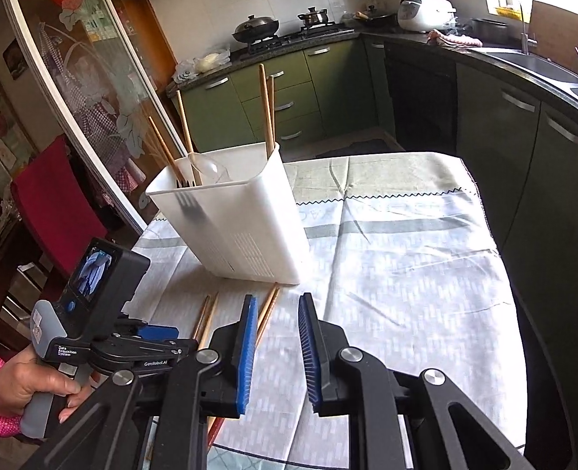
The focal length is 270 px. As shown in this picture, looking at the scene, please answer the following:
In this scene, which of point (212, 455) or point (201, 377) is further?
point (212, 455)

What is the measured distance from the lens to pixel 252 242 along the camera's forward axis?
0.895ft

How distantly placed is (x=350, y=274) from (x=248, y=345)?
23.8 cm

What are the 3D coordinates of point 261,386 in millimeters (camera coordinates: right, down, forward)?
(-26, 152, 246)

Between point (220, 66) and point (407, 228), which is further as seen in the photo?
point (220, 66)

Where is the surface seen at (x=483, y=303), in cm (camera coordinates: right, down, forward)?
(20.8, 7.2, 23.2)

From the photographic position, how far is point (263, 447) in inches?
7.84

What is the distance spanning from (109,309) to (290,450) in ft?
0.66

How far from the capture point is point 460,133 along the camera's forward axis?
34.66 inches

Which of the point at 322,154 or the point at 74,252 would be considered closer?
the point at 74,252

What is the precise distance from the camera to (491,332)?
20.8cm

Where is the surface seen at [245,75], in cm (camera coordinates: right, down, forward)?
(-25.1, -96.5, 144.6)

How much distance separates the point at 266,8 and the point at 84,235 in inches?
76.93

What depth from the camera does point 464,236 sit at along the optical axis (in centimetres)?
29.5

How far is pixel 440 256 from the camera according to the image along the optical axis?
0.944 ft

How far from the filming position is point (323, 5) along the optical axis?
5.095ft

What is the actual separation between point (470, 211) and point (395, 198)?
114 millimetres

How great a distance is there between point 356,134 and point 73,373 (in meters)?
2.00

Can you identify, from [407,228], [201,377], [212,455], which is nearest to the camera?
[201,377]

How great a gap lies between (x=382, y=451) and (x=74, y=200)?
1350 mm

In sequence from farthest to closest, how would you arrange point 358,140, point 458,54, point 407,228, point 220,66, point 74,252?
point 358,140 → point 220,66 → point 74,252 → point 458,54 → point 407,228

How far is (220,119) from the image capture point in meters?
1.62

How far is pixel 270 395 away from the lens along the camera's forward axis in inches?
9.36
